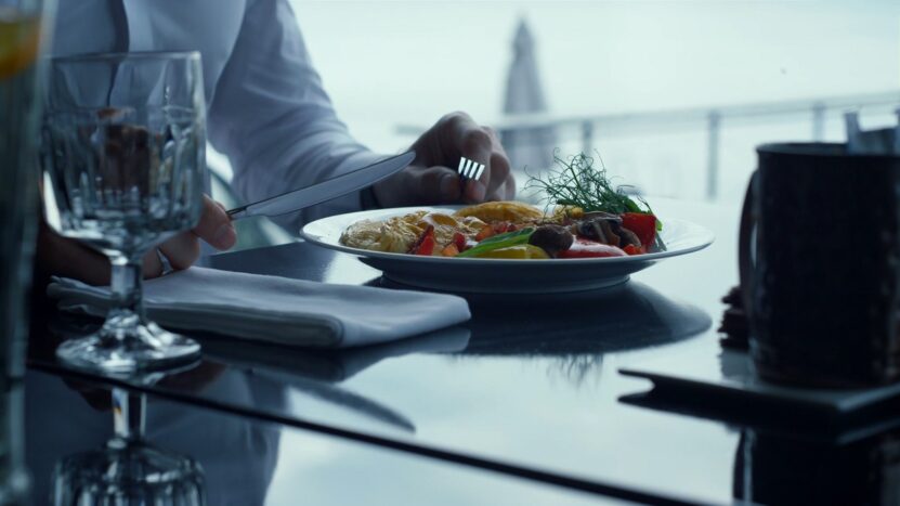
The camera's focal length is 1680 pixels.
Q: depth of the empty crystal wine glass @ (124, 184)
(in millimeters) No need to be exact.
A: around 878 mm
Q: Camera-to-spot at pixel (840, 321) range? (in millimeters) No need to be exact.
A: around 783 mm
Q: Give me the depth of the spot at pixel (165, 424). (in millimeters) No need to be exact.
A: around 838 mm
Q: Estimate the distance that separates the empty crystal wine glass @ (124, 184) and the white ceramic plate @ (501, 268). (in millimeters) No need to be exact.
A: around 256 mm
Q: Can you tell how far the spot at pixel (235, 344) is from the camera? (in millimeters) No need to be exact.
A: around 936 mm
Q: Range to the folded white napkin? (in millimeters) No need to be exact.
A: around 951 mm
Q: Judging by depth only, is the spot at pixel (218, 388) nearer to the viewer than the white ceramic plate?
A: yes
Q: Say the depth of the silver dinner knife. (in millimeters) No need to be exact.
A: around 1170 mm
